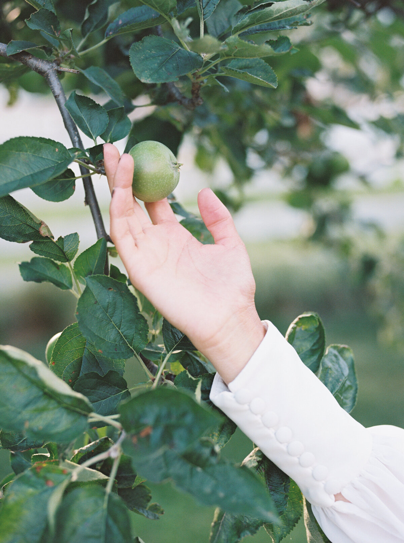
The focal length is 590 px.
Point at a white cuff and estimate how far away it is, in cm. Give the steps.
Pixel: (294, 419)
Edges: (247, 364), (348, 481)
Span in the image = √((348 − 247)² + (481 − 364)²) = 155 px
Physical span ≈ 10.4 cm
Depth = focal length × physical span ÷ span in the image = 590 × 10.4 ÷ 155 = 39.6 cm
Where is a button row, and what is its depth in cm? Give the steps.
Pixel: (287, 438)
Edges: (239, 389), (338, 491)
Span in the image = √((338 − 239)² + (491 − 389)²) = 142 px
Physical span ≈ 9.4 cm
Depth = focal length × physical span ÷ span in the image = 590 × 9.4 ÷ 142 = 39.1 cm
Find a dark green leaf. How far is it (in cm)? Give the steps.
Pixel: (187, 455)
Edges: (126, 402), (272, 521)
Span in the image = √((272 − 126)² + (521 − 402)²) = 188 px
Physical span ≈ 9.6 cm
Depth = focal length × physical span ÷ span in the image = 590 × 9.6 ÷ 188 = 30.1 cm
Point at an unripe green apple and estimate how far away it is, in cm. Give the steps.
Pixel: (154, 171)
Edges: (151, 140), (155, 201)
Span in the image = √((155 − 151)² + (201 − 140)²) = 61 px
Physical span ≈ 4.3 cm
Depth = focal length × physical span ÷ span in the image = 590 × 4.3 ÷ 61 = 41.6 cm
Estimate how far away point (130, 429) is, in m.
0.312
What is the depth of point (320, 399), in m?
0.404
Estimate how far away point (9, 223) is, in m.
0.400
